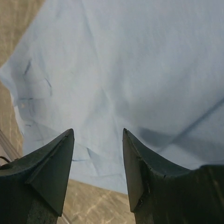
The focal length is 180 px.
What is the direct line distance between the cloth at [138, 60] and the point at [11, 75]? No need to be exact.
34 centimeters
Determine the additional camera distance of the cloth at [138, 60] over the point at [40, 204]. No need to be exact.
8 centimeters
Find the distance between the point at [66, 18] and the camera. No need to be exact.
22 centimeters
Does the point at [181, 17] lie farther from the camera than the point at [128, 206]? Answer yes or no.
No
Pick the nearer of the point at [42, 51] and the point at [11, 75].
The point at [42, 51]
